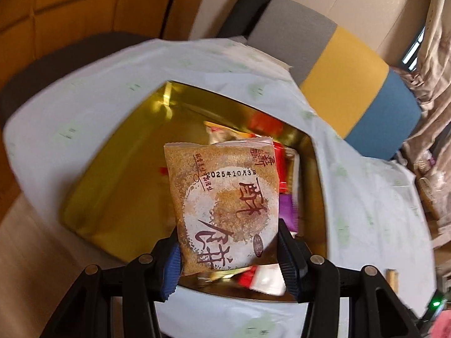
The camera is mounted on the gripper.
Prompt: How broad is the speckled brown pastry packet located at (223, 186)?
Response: About 5.7 cm

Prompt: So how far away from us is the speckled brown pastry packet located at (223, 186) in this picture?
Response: About 10.1 cm

